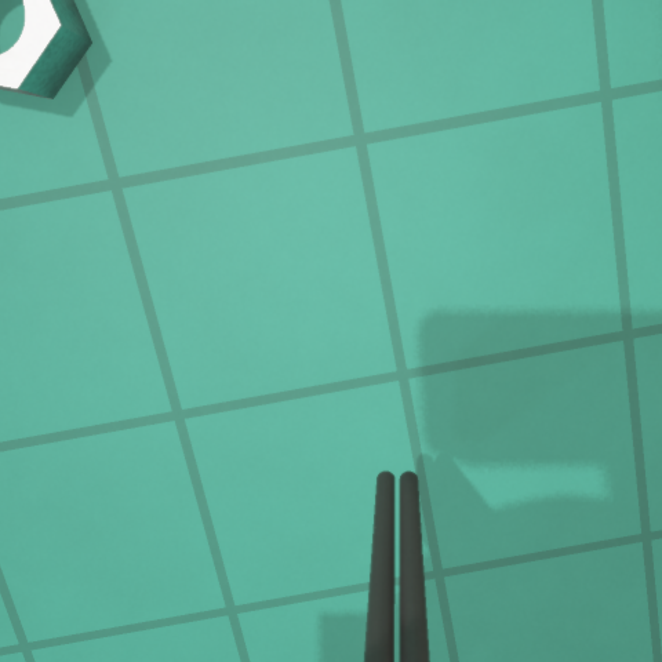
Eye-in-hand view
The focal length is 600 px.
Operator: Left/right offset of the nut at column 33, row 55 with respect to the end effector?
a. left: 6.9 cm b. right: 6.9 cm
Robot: a
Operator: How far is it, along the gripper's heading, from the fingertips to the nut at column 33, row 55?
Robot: 1.8 cm.
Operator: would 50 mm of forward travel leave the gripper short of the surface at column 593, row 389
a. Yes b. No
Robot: b
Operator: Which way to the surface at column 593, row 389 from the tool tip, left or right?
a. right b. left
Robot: a
